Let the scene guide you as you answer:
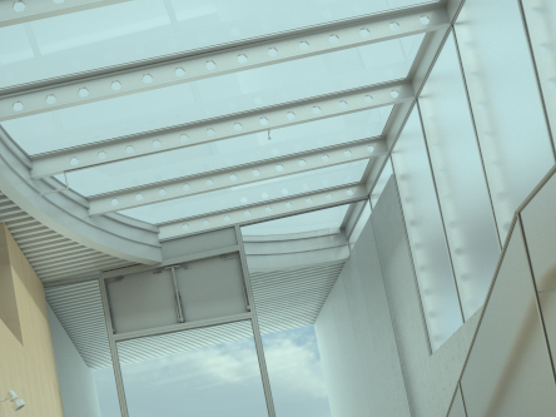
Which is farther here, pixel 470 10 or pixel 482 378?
pixel 470 10

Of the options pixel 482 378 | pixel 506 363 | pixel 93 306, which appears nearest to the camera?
pixel 506 363

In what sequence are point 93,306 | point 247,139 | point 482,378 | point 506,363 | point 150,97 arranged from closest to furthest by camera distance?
point 506,363
point 482,378
point 150,97
point 247,139
point 93,306

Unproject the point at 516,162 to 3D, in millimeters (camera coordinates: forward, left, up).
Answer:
(9350, -2045, 371)

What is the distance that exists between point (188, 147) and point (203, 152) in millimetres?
908

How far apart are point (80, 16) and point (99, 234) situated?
4744mm

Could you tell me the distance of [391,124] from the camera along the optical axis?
13.6 meters

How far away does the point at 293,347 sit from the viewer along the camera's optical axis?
1478 centimetres

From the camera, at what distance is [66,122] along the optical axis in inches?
439

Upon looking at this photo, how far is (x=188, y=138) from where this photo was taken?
1200 cm

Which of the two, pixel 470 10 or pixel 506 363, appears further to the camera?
pixel 470 10

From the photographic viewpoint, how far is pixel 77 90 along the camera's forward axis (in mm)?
10245

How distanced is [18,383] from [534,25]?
5866 millimetres

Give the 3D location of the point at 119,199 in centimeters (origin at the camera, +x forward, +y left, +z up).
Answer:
(1351, 196, 7)

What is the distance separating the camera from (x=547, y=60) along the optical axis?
27.7 feet

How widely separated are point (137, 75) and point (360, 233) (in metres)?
5.84

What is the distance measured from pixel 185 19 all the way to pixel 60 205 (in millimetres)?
3619

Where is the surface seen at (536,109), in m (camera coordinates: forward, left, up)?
(8.77, -2.06, 0.75)

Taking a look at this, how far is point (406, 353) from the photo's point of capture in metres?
14.4

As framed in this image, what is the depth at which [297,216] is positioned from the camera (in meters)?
15.4

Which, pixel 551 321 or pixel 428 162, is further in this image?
pixel 428 162

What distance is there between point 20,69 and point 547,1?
14.9 ft

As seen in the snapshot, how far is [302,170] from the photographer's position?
13802 millimetres
